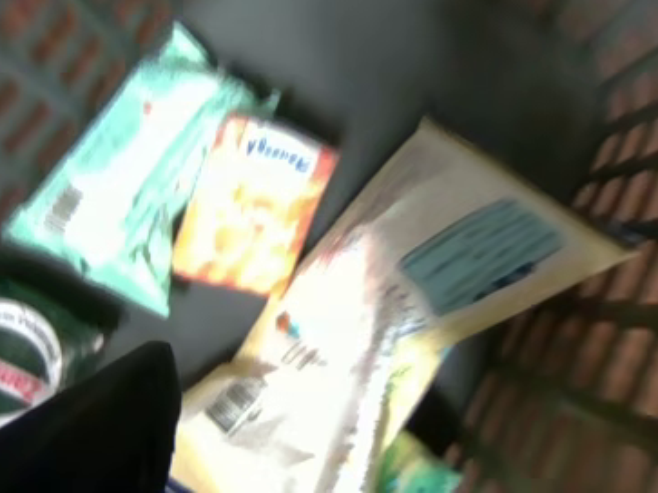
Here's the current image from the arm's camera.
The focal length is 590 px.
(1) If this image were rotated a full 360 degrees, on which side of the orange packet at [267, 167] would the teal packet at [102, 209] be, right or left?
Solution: left
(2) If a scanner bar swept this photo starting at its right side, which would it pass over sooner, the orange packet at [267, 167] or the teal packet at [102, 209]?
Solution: the orange packet
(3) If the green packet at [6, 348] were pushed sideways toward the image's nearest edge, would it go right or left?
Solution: left
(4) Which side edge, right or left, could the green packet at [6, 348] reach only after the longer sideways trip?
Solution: right
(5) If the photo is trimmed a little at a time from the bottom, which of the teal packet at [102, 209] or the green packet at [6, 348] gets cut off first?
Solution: the green packet
